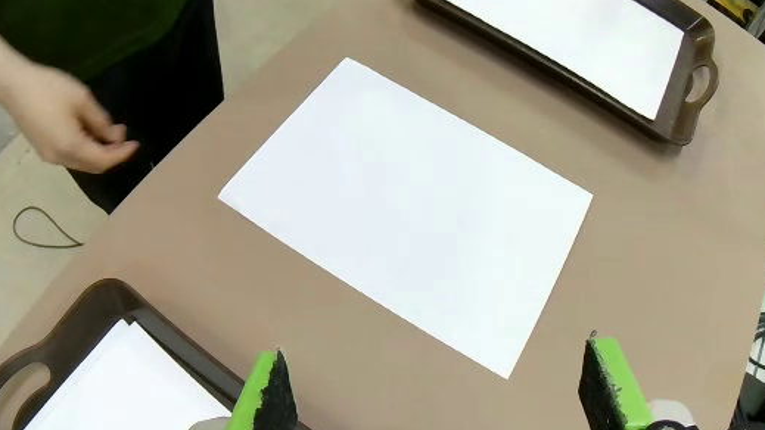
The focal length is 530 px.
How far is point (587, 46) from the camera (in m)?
0.624
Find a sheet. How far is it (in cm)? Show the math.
Pixel: (450, 228)
Endpoints: (277, 131), (551, 287)
Span in pixels = sqrt((551 - 277)**2 + (287 - 131)**2) = 315 px
Actual span ~ 29.3 cm
Depth = focal length * actual span / span in pixels = 530 * 29.3 / 315 = 49.3 cm
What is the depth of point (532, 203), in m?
0.504
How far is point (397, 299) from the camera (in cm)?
43.7
